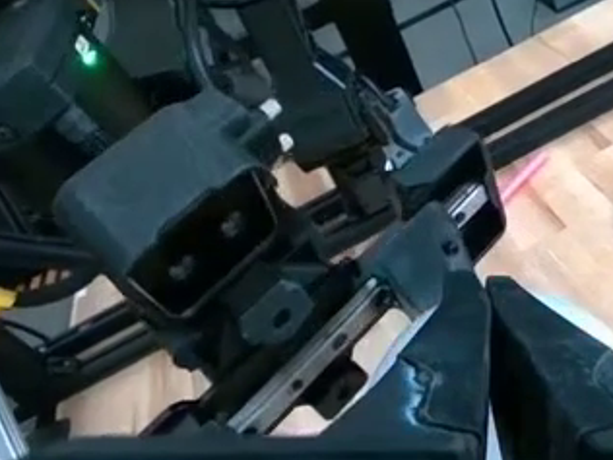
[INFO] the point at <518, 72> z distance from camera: 0.598 metres
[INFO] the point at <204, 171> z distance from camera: 0.169 metres
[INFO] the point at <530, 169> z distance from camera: 0.515 metres
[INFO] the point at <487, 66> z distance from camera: 0.630 metres
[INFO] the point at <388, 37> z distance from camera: 0.756 metres
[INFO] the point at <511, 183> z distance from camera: 0.515 metres
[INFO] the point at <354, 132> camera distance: 0.514 metres
